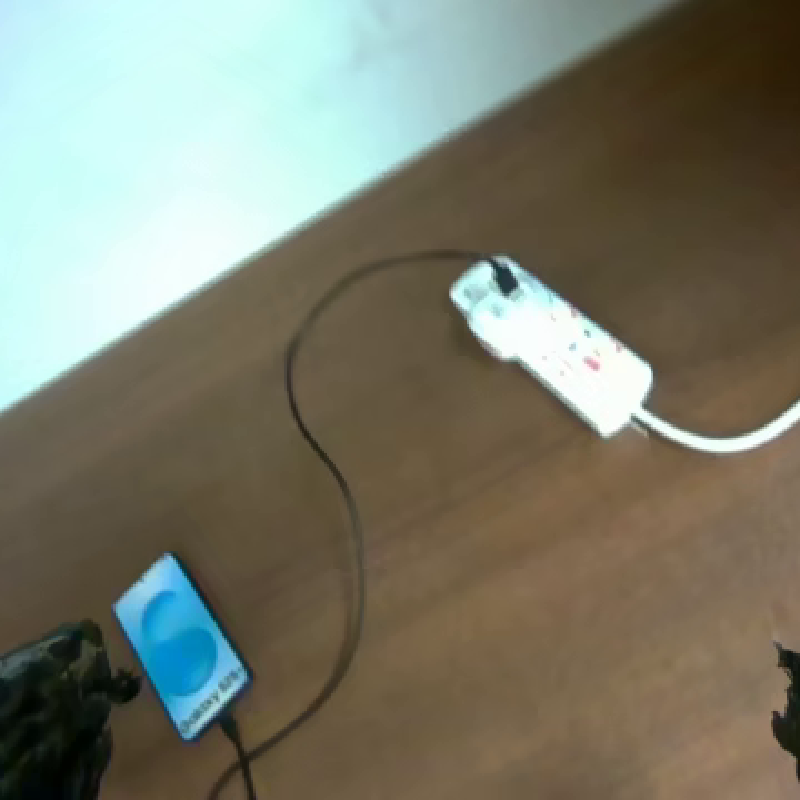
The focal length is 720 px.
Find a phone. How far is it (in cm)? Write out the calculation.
Location: (192, 663)
Endpoints: (145, 668), (216, 623)
Size in pixels = √((216 − 145)² + (668 − 623)²) = 84 px
Physical size ≈ 7.4 cm
Depth = focal length × physical size ÷ size in pixels = 720 × 7.4 ÷ 84 = 63.4 cm
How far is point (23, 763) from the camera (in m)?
0.08
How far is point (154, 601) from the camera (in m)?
0.64
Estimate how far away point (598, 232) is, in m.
0.68
